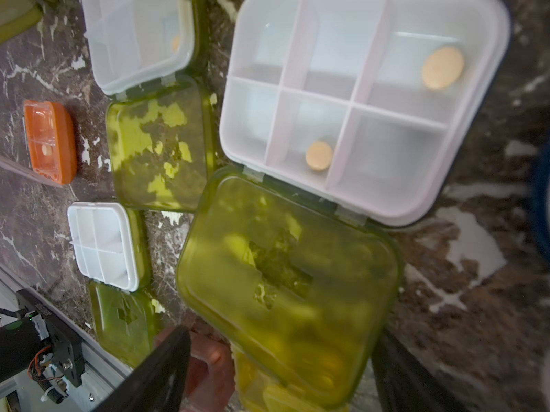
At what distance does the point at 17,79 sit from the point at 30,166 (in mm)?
92

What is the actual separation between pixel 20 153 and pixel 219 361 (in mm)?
363

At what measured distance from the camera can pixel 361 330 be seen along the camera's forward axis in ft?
0.354

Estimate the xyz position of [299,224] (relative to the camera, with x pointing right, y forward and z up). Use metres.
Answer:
(0.012, 0.115, -0.009)

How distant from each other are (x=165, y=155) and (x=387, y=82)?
0.137m

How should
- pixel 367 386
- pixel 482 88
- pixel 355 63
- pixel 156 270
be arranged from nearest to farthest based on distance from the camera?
pixel 482 88, pixel 355 63, pixel 367 386, pixel 156 270

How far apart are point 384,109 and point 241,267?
0.105 metres

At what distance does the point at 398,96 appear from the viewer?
8.2 cm

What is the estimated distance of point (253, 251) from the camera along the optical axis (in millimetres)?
132

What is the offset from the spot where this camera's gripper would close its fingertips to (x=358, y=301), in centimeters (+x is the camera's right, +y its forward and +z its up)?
(3.7, 1.2, 0.9)

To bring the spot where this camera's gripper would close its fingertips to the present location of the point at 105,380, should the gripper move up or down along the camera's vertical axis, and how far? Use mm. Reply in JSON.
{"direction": "down", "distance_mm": 145}

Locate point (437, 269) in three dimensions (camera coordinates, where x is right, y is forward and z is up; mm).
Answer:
(63, 90, -23)

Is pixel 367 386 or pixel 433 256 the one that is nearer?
pixel 433 256

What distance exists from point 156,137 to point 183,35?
0.217 feet

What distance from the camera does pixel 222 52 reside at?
0.123m

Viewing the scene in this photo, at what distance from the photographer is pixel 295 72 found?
0.094m

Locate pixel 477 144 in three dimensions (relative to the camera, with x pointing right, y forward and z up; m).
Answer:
(0.069, 0.078, 0.020)

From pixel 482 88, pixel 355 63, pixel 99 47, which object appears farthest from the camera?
pixel 99 47

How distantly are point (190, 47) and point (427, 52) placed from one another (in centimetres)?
10.4

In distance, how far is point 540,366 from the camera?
79 mm

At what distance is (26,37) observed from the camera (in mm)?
235

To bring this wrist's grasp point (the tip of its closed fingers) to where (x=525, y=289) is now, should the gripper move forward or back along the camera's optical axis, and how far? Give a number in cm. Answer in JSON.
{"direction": "back", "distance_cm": 1.7}

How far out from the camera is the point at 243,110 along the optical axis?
10.7 centimetres

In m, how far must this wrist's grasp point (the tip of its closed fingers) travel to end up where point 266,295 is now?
0.038

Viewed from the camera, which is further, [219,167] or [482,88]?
[219,167]

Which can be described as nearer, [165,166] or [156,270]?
[165,166]

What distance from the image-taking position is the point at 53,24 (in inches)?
8.08
